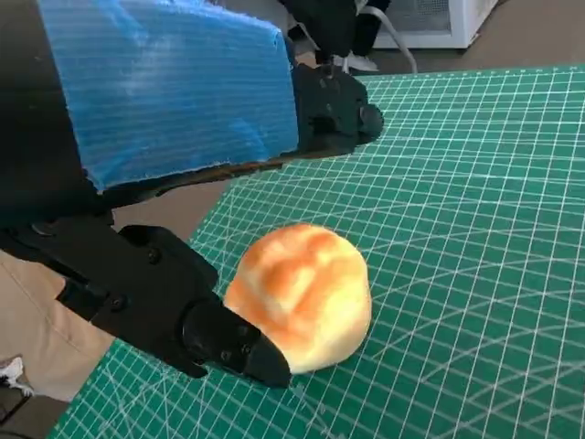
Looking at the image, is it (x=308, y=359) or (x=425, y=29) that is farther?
(x=425, y=29)

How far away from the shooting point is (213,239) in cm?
27.8

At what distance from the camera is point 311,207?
0.851 ft

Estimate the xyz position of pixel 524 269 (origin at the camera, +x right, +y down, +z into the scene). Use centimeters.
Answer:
(11.6, 2.4, 17.8)

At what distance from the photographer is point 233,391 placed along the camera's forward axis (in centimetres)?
19.5

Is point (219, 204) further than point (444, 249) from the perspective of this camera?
Yes

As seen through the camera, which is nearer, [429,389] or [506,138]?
[429,389]

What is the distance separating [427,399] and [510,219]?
4.24 inches

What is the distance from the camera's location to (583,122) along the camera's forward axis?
217 millimetres

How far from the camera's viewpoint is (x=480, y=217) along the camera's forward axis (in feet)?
0.671

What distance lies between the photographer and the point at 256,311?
0.171 metres

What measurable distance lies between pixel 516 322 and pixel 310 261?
10.0 centimetres

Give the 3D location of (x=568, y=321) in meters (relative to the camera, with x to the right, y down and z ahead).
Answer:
(0.122, 0.044, 0.157)

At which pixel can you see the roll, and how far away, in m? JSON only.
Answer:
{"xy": [302, 291], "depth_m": 0.166}

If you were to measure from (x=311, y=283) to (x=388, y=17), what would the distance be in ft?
4.878

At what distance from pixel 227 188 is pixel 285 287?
6.45 inches

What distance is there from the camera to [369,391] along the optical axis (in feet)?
0.557

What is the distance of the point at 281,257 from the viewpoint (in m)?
0.179
